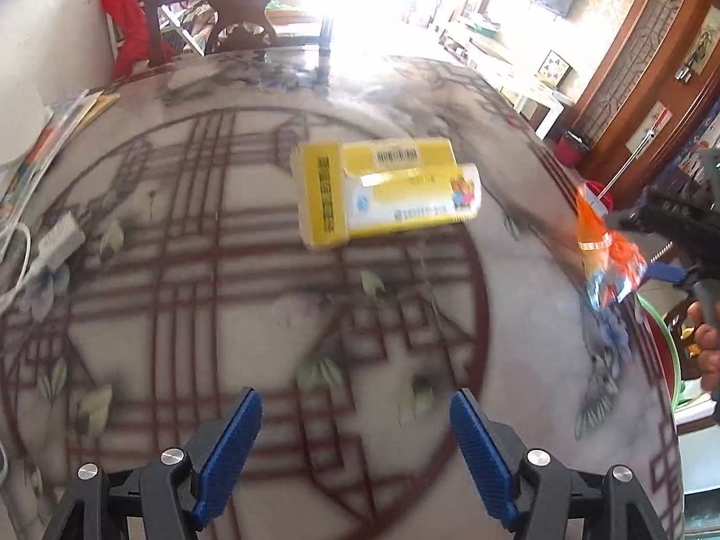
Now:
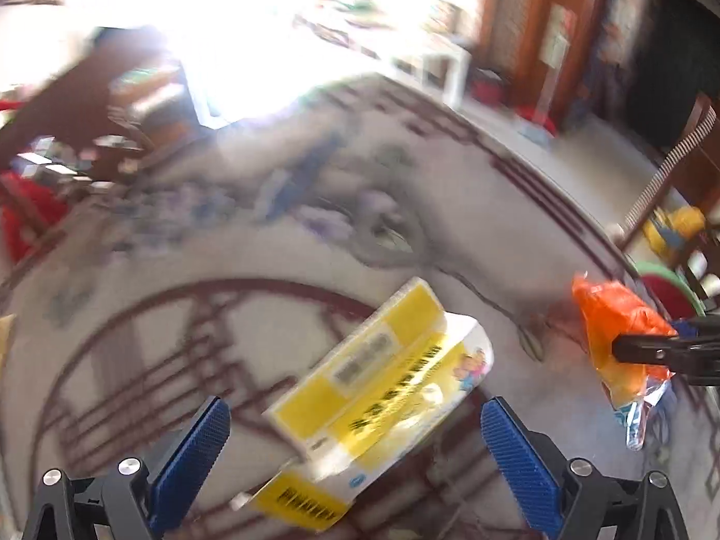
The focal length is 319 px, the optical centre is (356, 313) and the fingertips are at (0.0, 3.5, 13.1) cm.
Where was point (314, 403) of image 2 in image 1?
[356, 159]
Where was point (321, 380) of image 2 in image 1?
[366, 149]
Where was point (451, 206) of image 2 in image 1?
[486, 145]
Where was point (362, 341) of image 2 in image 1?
[399, 146]
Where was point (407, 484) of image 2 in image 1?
[390, 247]
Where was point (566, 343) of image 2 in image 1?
[539, 243]
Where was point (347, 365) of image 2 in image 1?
[385, 152]
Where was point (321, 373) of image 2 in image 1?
[367, 146]
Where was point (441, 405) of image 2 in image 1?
[436, 201]
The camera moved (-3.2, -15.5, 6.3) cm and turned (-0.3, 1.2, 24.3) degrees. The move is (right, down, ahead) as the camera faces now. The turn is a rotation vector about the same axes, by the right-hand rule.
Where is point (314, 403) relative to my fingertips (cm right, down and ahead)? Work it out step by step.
Same point in image 1: (356, 159)
Lens distortion: too large to triangulate
Depth: about 15.8 cm
Right of the camera = (x - centre x) * depth / focal length = (314 - 356) * 15.8 / 319 = -2.1 cm
Down from the camera = (y - centre y) * depth / focal length = (403 - 313) * 15.8 / 319 = 4.5 cm
From the fingertips = (right, down, depth) - fingertips = (-2.1, 4.5, 15.8) - (0.0, 3.5, 13.1) = (-2.1, 1.0, 2.7) cm
Between the fingers? no
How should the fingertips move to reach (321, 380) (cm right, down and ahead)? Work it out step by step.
Same point in image 1: (366, 149)
Lens distortion: too large to triangulate
Depth: about 16.1 cm
Right of the camera = (x - centre x) * depth / focal length = (321 - 356) * 16.1 / 319 = -1.8 cm
Down from the camera = (y - centre y) * depth / focal length = (380 - 313) * 16.1 / 319 = 3.4 cm
From the fingertips = (right, down, depth) - fingertips = (-1.8, 3.4, 16.1) - (0.0, 3.5, 13.1) = (-1.8, -0.1, 3.0) cm
Between the fingers? no
